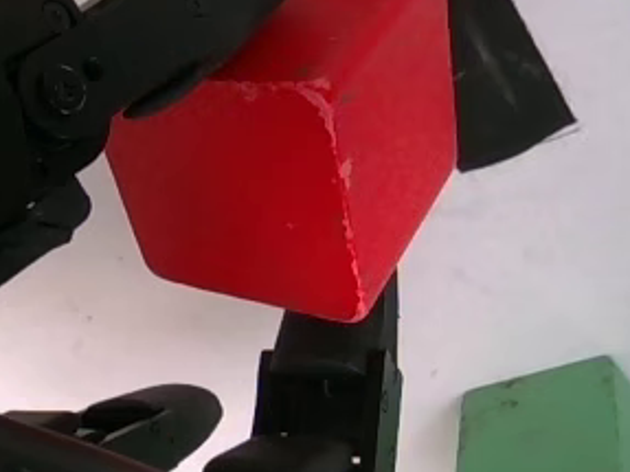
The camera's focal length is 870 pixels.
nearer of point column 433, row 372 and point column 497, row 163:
Point column 497, row 163
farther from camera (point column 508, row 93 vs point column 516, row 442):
Point column 516, row 442
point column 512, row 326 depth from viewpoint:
26.1cm
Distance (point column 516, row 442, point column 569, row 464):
1.8cm
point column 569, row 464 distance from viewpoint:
24.9cm
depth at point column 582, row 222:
23.0cm
